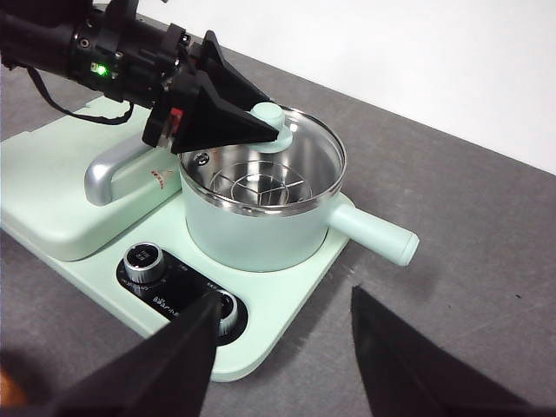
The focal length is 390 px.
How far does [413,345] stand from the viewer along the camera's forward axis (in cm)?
8.6

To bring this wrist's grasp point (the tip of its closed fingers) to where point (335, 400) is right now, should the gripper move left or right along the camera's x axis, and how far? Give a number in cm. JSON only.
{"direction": "right", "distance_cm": 4.5}

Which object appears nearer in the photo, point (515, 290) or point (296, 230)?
point (296, 230)

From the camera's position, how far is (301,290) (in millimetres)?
367

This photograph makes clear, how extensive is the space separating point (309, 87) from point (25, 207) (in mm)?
543

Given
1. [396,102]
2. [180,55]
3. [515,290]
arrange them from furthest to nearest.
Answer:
[396,102], [515,290], [180,55]

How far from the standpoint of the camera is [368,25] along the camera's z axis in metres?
0.67

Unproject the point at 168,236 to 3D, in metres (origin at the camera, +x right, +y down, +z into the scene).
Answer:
(-0.116, 0.030, 0.393)

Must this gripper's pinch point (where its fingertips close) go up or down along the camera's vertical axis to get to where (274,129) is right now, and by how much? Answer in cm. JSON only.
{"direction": "up", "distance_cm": 9.5}

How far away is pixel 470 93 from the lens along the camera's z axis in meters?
0.65

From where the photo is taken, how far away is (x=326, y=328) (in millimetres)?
402

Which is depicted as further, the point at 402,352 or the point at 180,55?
the point at 180,55

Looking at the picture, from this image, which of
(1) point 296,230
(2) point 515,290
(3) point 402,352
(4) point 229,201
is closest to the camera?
(3) point 402,352

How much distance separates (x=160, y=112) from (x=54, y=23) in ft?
0.28

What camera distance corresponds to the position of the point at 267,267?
0.37 meters

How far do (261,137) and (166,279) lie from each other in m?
0.15

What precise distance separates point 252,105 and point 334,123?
13.68 inches

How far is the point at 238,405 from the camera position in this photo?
342 millimetres

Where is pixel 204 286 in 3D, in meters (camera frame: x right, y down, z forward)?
(-0.073, 0.071, 0.354)

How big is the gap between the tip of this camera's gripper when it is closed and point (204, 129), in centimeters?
20.8

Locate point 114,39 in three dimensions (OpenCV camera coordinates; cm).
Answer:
(-11.5, -11.3, 26.5)

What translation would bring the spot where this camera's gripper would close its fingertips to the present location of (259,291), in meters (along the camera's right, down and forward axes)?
(-0.025, 0.048, 0.237)

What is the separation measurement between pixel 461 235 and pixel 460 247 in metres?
0.02

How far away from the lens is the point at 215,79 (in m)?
0.33

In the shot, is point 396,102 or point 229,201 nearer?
point 229,201

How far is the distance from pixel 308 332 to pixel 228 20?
67.0cm

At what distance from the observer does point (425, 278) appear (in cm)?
46.1
